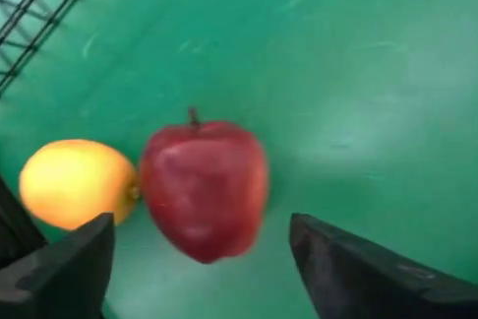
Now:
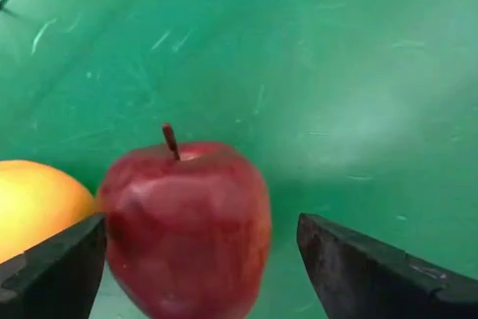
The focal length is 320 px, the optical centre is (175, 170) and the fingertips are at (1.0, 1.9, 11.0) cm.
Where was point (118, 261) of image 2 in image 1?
[157, 203]
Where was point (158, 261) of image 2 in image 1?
[188, 200]
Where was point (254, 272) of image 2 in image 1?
[254, 210]
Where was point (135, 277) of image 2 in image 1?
[170, 213]
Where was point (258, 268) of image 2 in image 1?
[257, 207]
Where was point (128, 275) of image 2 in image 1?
[163, 212]
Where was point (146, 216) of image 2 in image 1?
[176, 168]
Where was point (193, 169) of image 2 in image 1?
[212, 137]
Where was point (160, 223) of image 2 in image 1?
[189, 173]
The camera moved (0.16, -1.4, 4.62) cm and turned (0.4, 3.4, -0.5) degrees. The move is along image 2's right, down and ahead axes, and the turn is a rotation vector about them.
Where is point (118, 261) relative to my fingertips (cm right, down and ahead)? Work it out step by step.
Same point in image 1: (157, 203)
Lens distortion: small
Corrected for the turn = (157, 203) rotated by (-0.4, -3.4, 0.5) degrees = (138, 205)
Parallax in y = 205 - 261 = -56 px
Pixels from centre = 205 - 170 = 35 px
Depth = (focal length × move down - pixels from centre × move ahead) / parallax = (320 × (-1.4) - 35 × 4.62) / (-56) = (-448 - 161.7) / (-56) = -609.7 / (-56) = 10.9 cm
Right of the camera = (x - centre x) × depth / focal length = (118 - 175) × 10.9 / 320 = -1.9 cm
Down from the camera = (y - centre y) × depth / focal length = (261 - 170) × 10.9 / 320 = 3.1 cm
Offset = (right, down, depth) - fingertips = (-1.9, 3.1, 10.9) - (1.0, 1.9, 11.0) = (-2.9, 1.2, -0.1) cm
Would closing now pinch that exact spot? maybe
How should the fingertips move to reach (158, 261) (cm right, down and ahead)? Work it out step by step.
Same point in image 1: (188, 200)
Lens distortion: small
Corrected for the turn = (188, 200) rotated by (-0.4, -3.4, 0.5) degrees = (169, 202)
Parallax in y = 202 - 261 = -59 px
Pixels from centre = 202 - 170 = 32 px
Depth = (focal length × move down - pixels from centre × move ahead) / parallax = (320 × (-1.4) - 32 × 4.62) / (-59) = (-448 - 147.84) / (-59) = -595.84 / (-59) = 10.1 cm
Right of the camera = (x - centre x) × depth / focal length = (158 - 175) × 10.1 / 320 = -0.5 cm
Down from the camera = (y - centre y) × depth / focal length = (261 - 170) × 10.1 / 320 = 2.9 cm
Offset = (right, down, depth) - fingertips = (-0.5, 2.9, 10.1) - (1.0, 1.9, 11.0) = (-1.5, 1.0, -0.9) cm
Would closing now pinch that exact spot? yes
